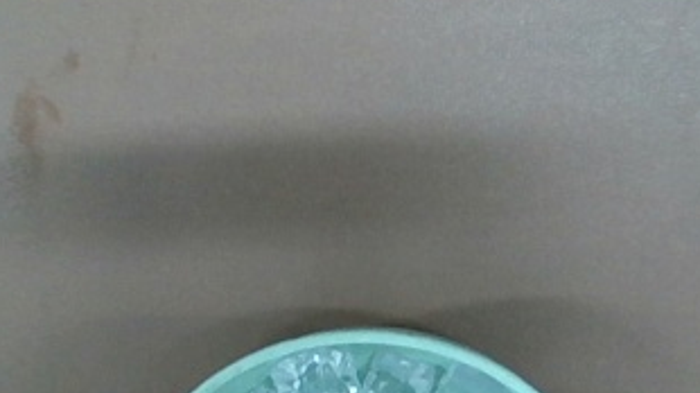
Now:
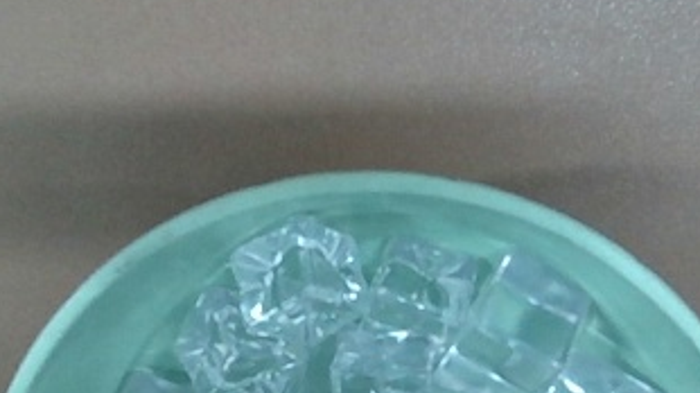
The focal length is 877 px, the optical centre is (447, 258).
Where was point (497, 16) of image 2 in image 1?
[447, 201]
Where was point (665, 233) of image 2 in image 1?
[565, 343]
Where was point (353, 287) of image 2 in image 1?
[351, 390]
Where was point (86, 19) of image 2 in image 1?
[169, 204]
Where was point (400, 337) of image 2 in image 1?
out of view
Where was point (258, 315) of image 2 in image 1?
out of view
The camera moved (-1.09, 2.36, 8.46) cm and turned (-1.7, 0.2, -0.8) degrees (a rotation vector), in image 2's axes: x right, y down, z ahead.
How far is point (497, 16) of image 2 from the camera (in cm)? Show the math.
Match in image 1: (447, 201)
Lens distortion: small
With the camera's turn undone = (447, 201) rotated by (1.7, -0.2, 0.8) degrees = (445, 175)
Disparity in y = 175 - 16 = 159 px
Pixels from centre = 175 - 258 = -83 px
Depth = (focal length * move down - pixels from centre * move ahead) / disparity = (877 * 2.36 - (-83) * 8.46) / 159 = (2069.72 - (-702.18)) / 159 = 2771.9 / 159 = 17.4 cm
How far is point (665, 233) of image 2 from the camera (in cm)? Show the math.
Match in image 1: (565, 343)
Lens distortion: small
With the camera's turn undone = (565, 343) rotated by (1.7, -0.2, 0.8) degrees = (561, 318)
Disparity in x = 561 - 665 = -104 px
Pixels from centre = 561 - 447 = 114 px
Depth = (focal length * move right - pixels from centre * move ahead) / disparity = (877 * (-1.09) - 114 * 8.46) / (-104) = (-955.93 - 964.44) / (-104) = -1920.37 / (-104) = 18.5 cm
